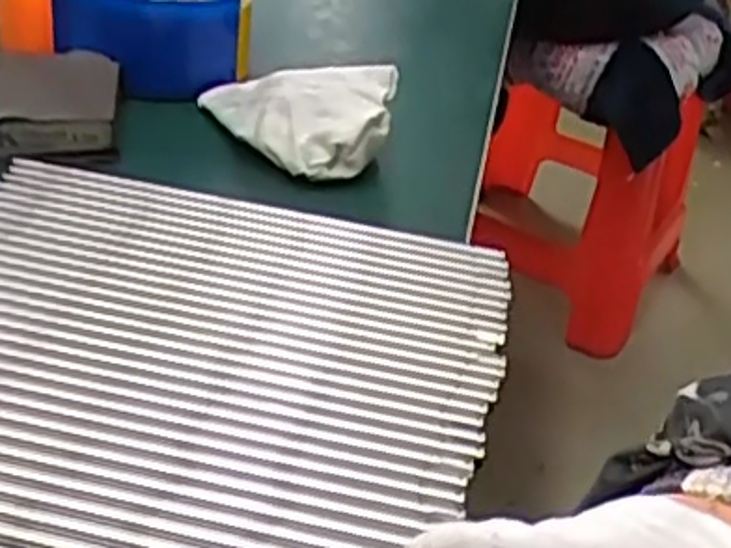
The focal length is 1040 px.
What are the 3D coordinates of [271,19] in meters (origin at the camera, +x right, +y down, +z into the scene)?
(-0.060, -0.163, 0.663)

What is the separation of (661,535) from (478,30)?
638 millimetres

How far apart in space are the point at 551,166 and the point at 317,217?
4.888ft

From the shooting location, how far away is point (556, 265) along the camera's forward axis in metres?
1.487

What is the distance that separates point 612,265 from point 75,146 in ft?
3.831

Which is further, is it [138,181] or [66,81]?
[66,81]

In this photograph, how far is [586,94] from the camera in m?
1.448

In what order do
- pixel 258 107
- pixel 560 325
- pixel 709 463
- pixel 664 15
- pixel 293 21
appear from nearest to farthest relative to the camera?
1. pixel 709 463
2. pixel 258 107
3. pixel 293 21
4. pixel 664 15
5. pixel 560 325

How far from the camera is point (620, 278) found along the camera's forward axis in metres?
1.581

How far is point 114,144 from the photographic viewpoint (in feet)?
1.698

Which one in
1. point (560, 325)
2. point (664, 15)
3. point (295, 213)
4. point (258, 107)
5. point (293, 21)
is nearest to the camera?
point (295, 213)

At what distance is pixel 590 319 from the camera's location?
1579 mm

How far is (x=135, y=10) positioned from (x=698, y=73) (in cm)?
109.7

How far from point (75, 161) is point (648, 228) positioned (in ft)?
3.977

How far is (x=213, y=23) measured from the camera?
58.9cm

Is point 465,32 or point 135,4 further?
point 465,32

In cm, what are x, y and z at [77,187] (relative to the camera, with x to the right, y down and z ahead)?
(-13.9, -4.2, 49.8)

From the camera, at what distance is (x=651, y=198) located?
1.578 meters

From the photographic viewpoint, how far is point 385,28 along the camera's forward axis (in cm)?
80.8

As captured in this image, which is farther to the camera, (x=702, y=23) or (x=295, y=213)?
(x=702, y=23)

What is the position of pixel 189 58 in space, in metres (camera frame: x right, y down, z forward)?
(-0.106, -0.129, 0.620)

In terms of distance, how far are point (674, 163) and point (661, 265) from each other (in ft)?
0.600

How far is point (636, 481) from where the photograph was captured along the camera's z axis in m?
0.288
